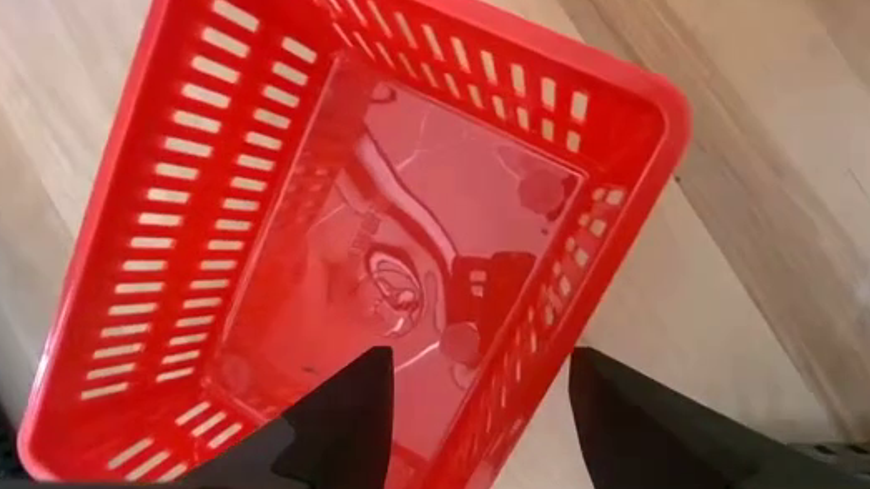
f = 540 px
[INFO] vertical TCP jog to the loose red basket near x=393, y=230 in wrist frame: 1.2 cm up
